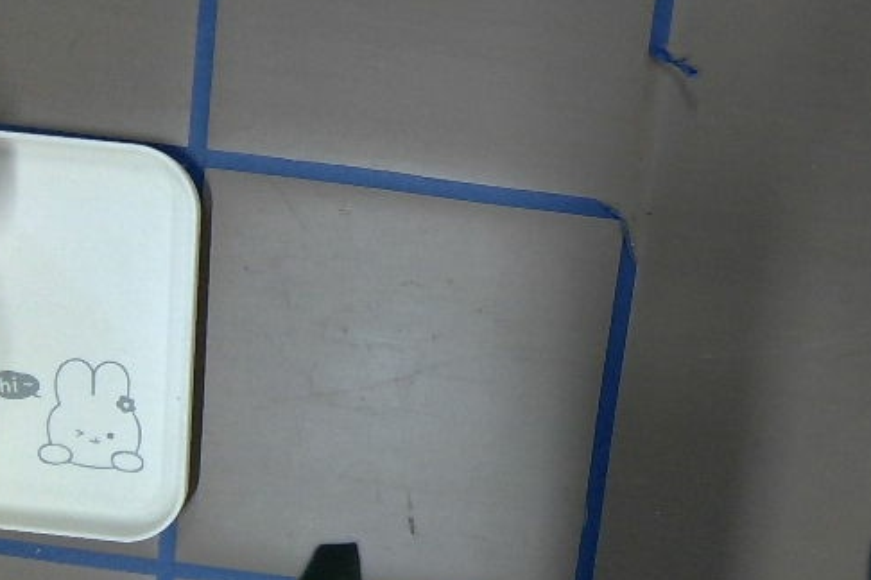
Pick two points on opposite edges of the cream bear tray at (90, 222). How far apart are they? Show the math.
Actual span: about 22.8 cm
Edges: (90, 142), (90, 536)
Span in the image = 536 - 142 = 394 px
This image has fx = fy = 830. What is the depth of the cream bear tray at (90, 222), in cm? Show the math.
Distance from the camera = focal length * actual span / span in the image = 830 * 22.8 / 394 = 48.0 cm
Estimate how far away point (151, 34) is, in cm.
44.5
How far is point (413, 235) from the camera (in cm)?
45.7
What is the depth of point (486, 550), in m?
0.48
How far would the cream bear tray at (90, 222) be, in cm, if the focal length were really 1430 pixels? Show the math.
Distance from the camera = focal length * actual span / span in the image = 1430 * 22.8 / 394 = 82.8 cm
